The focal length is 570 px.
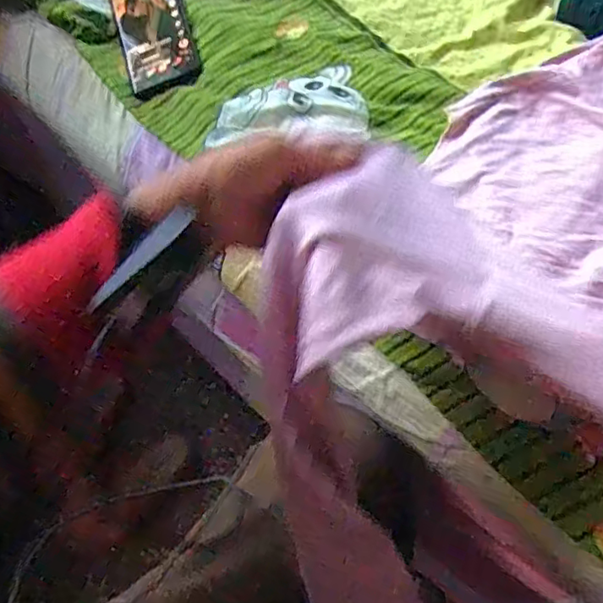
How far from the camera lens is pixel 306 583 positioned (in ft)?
1.329

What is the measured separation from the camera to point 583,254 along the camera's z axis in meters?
0.428

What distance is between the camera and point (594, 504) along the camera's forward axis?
38.4cm

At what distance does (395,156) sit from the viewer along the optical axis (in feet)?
1.221

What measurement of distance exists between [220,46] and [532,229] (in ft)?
1.176

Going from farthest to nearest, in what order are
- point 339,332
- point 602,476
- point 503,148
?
point 503,148
point 602,476
point 339,332

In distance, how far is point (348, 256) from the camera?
32.6 centimetres

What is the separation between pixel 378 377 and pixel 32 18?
56.3cm

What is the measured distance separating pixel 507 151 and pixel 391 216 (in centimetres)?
20.5

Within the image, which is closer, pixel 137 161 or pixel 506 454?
pixel 506 454

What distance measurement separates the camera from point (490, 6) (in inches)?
23.38

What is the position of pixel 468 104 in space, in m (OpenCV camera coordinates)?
(0.146, -0.173, 0.503)

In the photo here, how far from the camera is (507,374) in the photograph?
0.412 meters

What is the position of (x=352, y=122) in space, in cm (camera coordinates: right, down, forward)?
(4.7, -16.7, 53.0)

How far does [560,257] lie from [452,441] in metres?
0.159

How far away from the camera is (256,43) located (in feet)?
1.906

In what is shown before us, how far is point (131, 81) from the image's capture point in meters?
0.583

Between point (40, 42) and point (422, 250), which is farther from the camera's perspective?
point (40, 42)

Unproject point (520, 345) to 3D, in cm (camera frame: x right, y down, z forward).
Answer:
(11.4, 2.3, 30.1)

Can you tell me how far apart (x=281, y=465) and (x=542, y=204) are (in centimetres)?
28.6

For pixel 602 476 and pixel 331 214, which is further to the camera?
pixel 602 476

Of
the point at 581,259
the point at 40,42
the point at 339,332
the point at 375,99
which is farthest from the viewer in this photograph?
the point at 40,42

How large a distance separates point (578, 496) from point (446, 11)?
0.486m
